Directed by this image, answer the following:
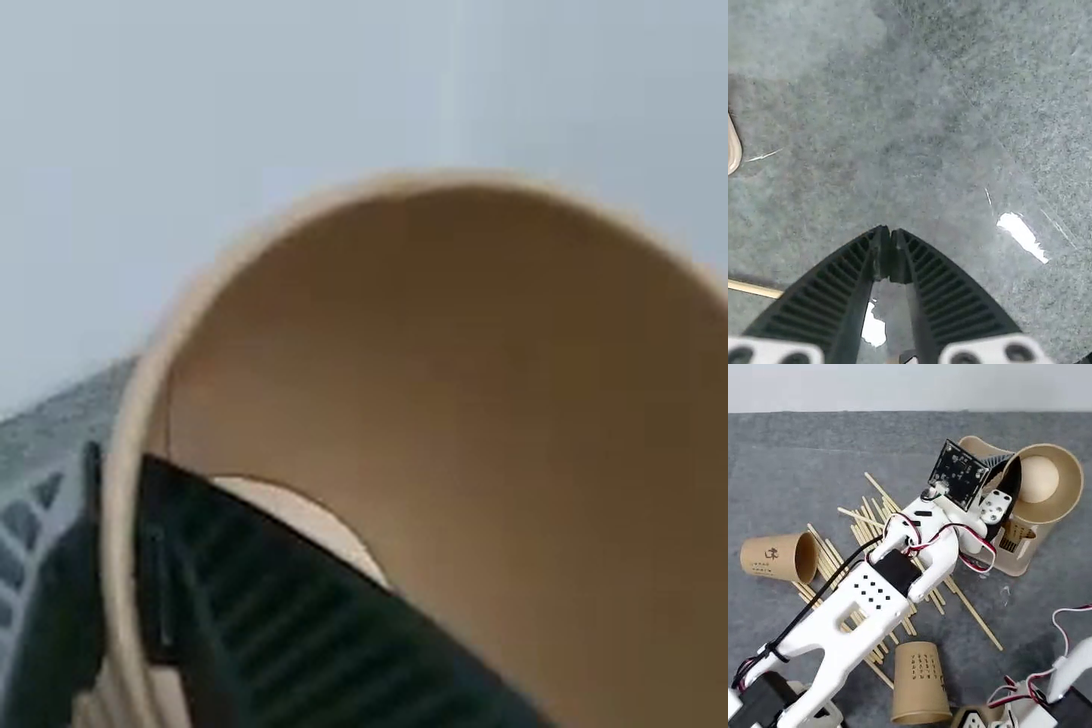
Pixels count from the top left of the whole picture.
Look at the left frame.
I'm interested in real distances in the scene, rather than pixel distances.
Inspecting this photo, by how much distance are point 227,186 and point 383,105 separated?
11.0 cm

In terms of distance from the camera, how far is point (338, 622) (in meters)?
0.11

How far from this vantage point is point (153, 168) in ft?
1.81

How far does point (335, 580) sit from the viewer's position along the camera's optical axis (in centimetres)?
11.1

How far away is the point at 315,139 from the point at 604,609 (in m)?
0.48

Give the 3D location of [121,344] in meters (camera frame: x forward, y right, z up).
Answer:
(0.579, -0.105, 0.008)

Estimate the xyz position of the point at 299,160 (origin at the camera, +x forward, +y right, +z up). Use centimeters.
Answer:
(62.9, -3.0, 9.6)

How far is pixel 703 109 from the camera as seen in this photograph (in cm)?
63.6

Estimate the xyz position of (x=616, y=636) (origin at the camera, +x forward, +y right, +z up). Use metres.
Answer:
(0.171, 0.030, -0.033)

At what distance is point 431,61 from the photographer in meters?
0.68

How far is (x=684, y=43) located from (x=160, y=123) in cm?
24.8

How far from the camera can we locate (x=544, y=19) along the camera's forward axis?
2.178ft

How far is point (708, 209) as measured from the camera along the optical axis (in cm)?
65.6

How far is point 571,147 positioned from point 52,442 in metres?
0.31

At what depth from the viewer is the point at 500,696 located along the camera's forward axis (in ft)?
0.32

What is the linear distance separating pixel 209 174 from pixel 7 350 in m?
0.12

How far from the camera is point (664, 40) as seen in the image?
24.92 inches

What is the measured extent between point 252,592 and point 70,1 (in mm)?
417
